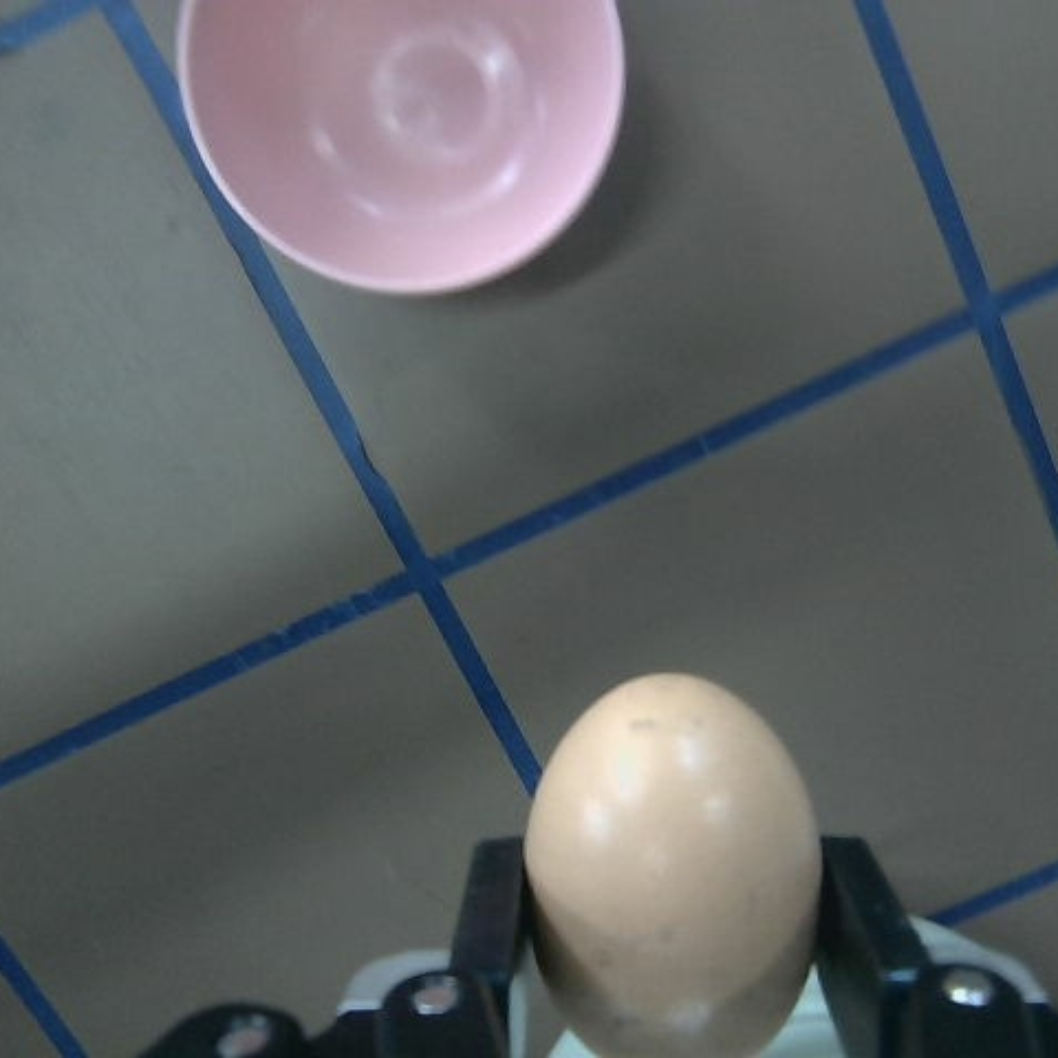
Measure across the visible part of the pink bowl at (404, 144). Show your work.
Real size: about 13.1 cm
Edge pixels: (199, 146), (611, 146)
Apparent size = 611 - 199 = 412 px
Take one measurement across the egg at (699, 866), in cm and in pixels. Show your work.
Real size: about 4.0 cm
Edge pixels: (527, 866), (818, 866)
Apparent size = 818 - 527 = 291 px
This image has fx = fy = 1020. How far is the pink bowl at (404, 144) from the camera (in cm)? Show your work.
Distance = focal length * real size / apparent size = 1020 * 13.1 / 412 = 32.4 cm
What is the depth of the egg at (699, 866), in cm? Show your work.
Distance = focal length * real size / apparent size = 1020 * 4.0 / 291 = 14.0 cm
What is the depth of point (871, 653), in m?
0.411
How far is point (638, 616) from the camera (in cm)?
40.5
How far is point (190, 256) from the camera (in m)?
0.372
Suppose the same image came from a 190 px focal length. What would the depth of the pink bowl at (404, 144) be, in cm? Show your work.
Distance = focal length * real size / apparent size = 190 * 13.1 / 412 = 6.0 cm
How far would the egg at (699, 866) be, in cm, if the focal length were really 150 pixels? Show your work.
Distance = focal length * real size / apparent size = 150 * 4.0 / 291 = 2.1 cm
